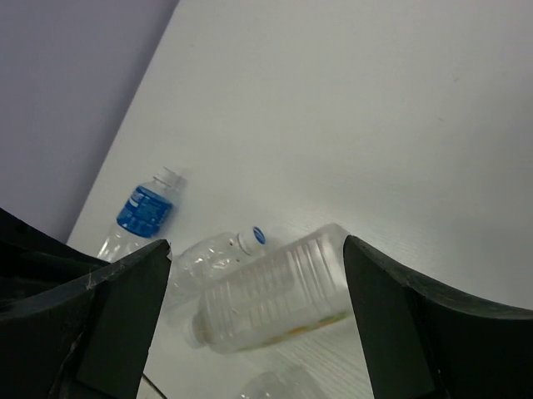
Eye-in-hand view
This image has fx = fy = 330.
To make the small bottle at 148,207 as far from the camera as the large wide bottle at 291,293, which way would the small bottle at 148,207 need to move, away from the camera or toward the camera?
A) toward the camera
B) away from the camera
A)
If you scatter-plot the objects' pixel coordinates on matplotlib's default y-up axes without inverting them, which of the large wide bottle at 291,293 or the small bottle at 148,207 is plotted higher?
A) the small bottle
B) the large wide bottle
B)
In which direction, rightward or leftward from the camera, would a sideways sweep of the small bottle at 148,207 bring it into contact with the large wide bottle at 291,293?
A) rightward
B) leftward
A)
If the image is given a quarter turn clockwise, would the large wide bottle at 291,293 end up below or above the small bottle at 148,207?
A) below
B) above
A)
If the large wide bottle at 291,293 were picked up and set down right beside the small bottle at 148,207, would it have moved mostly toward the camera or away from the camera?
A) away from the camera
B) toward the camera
A)
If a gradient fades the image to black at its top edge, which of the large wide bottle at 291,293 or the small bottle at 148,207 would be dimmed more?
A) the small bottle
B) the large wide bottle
A)
